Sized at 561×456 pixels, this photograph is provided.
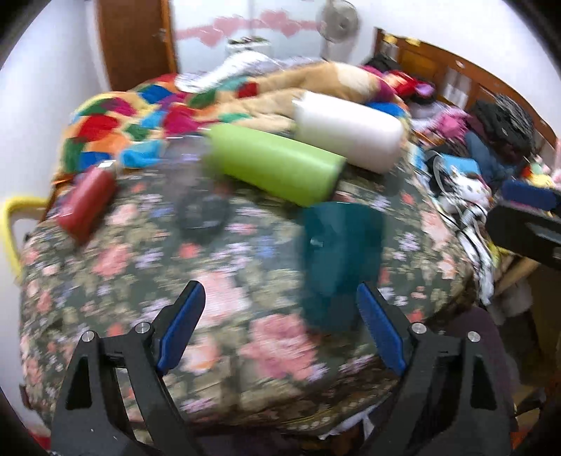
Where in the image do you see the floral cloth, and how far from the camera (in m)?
(116, 259), 0.199 m

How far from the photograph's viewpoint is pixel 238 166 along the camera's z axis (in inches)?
8.95

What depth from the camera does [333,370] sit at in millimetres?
148

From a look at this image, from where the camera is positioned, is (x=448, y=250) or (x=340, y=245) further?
(x=448, y=250)

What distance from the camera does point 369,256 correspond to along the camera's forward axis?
0.439 feet

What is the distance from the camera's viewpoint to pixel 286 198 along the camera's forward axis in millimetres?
224

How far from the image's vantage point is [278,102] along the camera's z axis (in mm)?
566

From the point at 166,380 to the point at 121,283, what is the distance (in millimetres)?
115

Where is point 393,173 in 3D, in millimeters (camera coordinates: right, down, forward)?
(167, -79, 285)

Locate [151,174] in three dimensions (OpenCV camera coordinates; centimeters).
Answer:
(-19.8, -7.7, 27.8)

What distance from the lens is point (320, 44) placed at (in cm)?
157.9

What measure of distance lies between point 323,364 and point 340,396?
0.176 m

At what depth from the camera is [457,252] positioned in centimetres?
20.8

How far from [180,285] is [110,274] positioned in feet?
0.331

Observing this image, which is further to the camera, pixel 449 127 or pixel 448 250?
pixel 449 127

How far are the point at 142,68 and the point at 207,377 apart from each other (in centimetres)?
289.1

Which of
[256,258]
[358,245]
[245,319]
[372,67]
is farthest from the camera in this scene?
[372,67]

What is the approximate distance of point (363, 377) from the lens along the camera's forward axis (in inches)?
9.44
